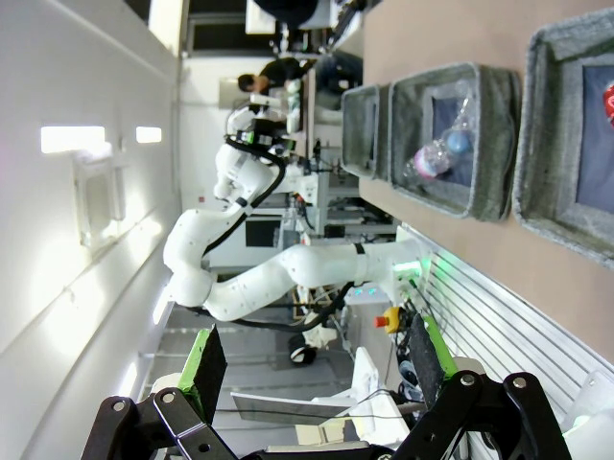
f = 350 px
Estimate how far from the lens the spot at (319, 355) is. I need it in cm. Just the number.
414.6
How far away does the spot at (410, 223) sit from the point where this was shot? I need it in cm. Just the number.
77.9
Tell which is farther away: the spot at (153, 292) or the spot at (201, 293).
spot at (153, 292)
So how far is the spot at (521, 177) from the spot at (564, 425)? I need it in cm. Just the number.
43.8
Compute the depth of the spot at (564, 425) in camera coordinates. I need it in cm. Just the number.
40.7
Quick sanity check: the spot at (116, 309) more than 200 cm out from the camera? (Y/N)
Y
distance from camera to the spot at (521, 177)? I need it in cm. Just the number.
32.4
